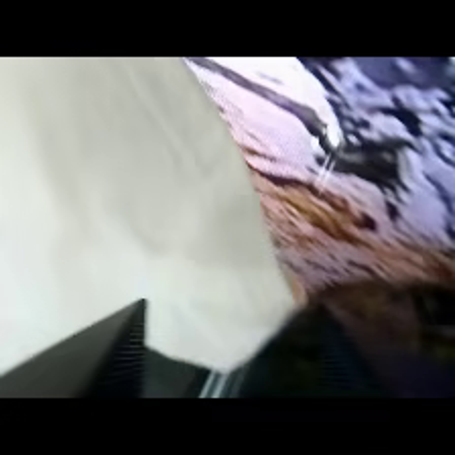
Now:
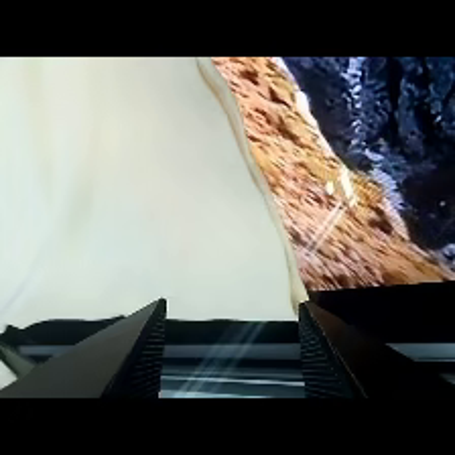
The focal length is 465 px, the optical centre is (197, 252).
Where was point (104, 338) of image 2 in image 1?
on the gripper
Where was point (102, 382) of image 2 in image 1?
on the gripper
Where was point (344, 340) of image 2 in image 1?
on the gripper
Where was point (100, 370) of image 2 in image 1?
on the gripper
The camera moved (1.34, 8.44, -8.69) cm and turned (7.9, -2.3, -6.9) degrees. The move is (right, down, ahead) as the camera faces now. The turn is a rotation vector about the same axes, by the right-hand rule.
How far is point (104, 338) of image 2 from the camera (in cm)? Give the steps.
Match in image 1: it moves with the camera, so can't triangulate
Depth ≈ 14.0 cm
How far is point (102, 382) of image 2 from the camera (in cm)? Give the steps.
Match in image 1: it moves with the camera, so can't triangulate
Depth ≈ 11.9 cm
